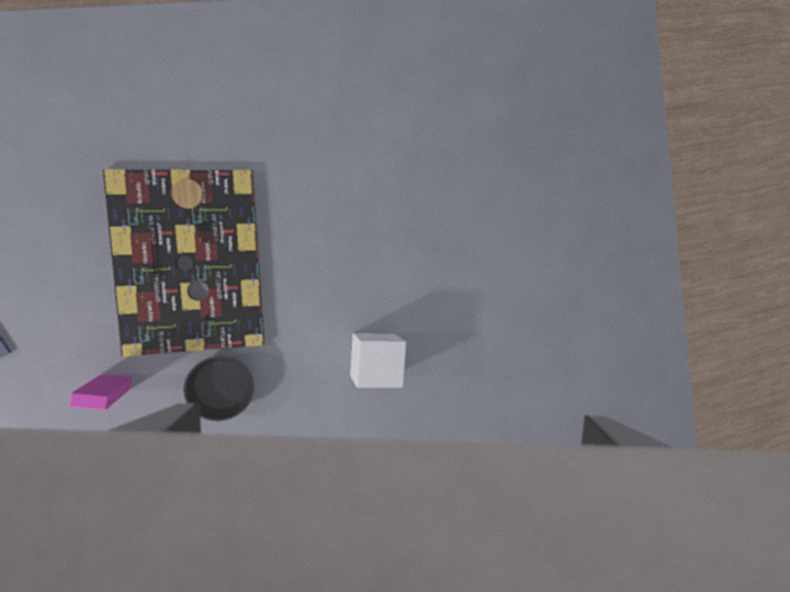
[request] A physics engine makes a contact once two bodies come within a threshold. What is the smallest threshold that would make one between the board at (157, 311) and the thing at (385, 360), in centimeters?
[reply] 9.2
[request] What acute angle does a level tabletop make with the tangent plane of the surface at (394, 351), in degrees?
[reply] 0
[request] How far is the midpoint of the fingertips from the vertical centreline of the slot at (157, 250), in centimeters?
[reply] 15.2
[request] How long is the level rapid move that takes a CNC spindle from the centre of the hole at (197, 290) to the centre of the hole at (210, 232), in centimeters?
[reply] 5.9
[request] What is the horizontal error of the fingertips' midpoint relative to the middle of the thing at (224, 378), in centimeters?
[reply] 12.4
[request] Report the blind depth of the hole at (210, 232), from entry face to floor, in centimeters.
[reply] 0.7
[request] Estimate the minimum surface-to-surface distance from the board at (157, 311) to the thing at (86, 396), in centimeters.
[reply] 2.1
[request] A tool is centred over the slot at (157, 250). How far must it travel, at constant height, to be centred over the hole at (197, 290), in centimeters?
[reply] 5.1
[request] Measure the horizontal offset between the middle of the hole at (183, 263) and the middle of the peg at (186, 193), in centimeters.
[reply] 6.6
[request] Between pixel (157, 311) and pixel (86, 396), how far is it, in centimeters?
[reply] 9.3
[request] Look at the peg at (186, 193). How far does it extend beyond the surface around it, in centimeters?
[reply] 0.6
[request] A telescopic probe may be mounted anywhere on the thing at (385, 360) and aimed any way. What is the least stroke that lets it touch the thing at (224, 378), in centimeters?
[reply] 9.9
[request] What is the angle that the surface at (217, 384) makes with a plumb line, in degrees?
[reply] 90
